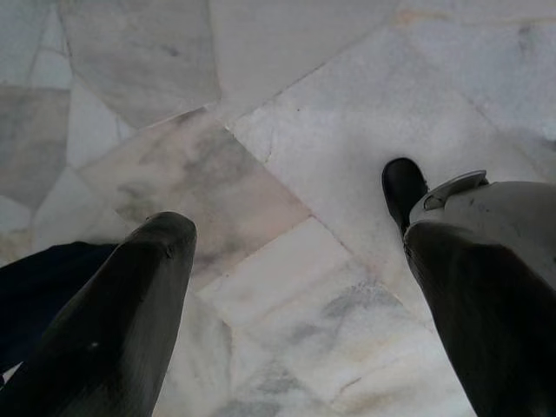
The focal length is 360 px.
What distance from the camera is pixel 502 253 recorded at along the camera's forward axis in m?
0.07

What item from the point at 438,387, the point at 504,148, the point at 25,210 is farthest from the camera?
the point at 25,210

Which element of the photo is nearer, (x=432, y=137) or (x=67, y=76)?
(x=432, y=137)

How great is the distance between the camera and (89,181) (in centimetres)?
76.1

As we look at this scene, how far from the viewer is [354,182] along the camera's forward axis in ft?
2.06

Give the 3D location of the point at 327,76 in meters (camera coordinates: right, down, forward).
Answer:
(0.082, -0.226, 0.605)

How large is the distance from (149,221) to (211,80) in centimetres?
61.4

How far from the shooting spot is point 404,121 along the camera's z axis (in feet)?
1.95

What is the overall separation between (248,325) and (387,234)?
1.106ft

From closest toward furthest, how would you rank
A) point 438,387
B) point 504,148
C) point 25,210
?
point 504,148 → point 438,387 → point 25,210

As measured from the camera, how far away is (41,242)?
33.04 inches

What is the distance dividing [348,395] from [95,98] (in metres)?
0.80

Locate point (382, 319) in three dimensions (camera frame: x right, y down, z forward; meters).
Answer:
(0.196, 0.213, 0.663)

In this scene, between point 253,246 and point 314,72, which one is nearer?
point 314,72

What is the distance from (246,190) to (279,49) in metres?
0.26

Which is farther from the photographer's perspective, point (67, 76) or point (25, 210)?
point (25, 210)

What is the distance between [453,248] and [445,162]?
578 mm

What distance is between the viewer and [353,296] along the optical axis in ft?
2.19

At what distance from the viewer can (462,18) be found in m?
0.55

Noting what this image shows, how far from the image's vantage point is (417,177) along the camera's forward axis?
57.5 centimetres

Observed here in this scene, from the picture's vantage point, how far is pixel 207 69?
64.8cm

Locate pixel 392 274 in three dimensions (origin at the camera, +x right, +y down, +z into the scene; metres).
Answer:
(0.207, 0.123, 0.642)

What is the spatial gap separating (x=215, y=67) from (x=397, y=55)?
32.2 centimetres
